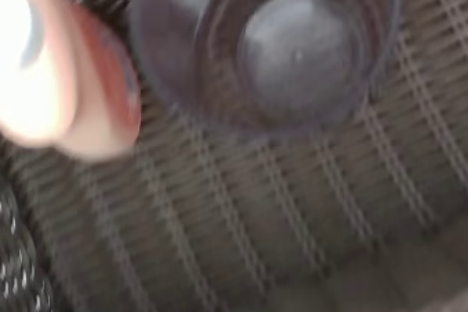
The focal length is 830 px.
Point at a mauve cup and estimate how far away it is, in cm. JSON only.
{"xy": [265, 2], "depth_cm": 32.0}
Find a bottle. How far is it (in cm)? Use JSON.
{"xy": [50, 75], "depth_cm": 24.6}
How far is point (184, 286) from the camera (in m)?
0.327
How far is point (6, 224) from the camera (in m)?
0.333
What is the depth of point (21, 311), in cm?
31.3
